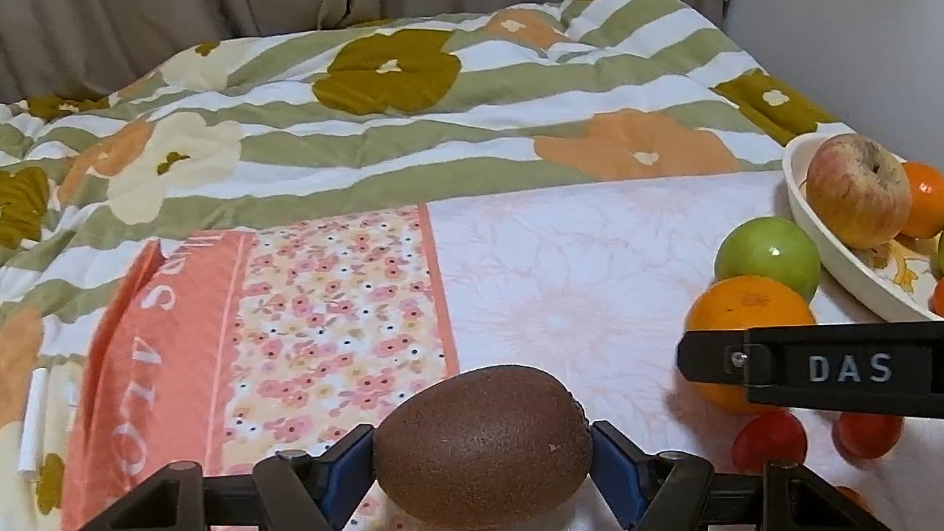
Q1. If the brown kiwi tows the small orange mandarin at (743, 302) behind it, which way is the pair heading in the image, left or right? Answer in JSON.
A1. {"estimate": "left"}

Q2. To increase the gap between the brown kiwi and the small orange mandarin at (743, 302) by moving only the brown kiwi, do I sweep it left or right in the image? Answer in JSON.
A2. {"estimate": "left"}

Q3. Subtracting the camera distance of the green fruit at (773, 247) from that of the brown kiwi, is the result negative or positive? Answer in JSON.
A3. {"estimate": "negative"}

